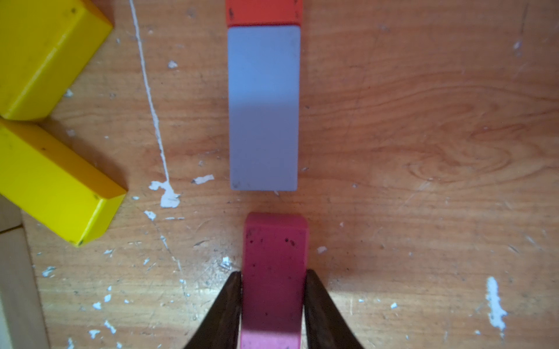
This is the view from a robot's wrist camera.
Reading the image line by line, starting at the top like a page of text, which of the grey-purple block at x=263, y=49 or the red block at x=276, y=234 comes later? Format: JSON
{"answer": "the red block"}
Plotting raw top-origin pixel (x, y) centers on a standard y-up chart, which point sits nearer the chart's bottom, the red block at x=276, y=234 or the grey-purple block at x=263, y=49? Format: JSON
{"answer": "the grey-purple block"}
